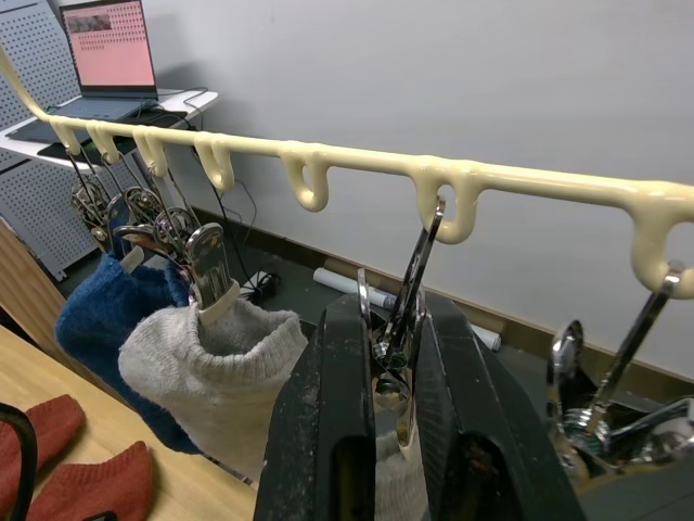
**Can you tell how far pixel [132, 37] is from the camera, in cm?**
roughly 99.8cm

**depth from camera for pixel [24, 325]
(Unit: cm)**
roughly 41.5cm

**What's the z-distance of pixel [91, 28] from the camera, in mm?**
roughly 1039mm

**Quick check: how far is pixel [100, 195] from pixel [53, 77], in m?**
roughly 1.336m

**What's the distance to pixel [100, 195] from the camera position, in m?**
roughly 0.204m

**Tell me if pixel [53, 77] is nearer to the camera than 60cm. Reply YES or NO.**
NO

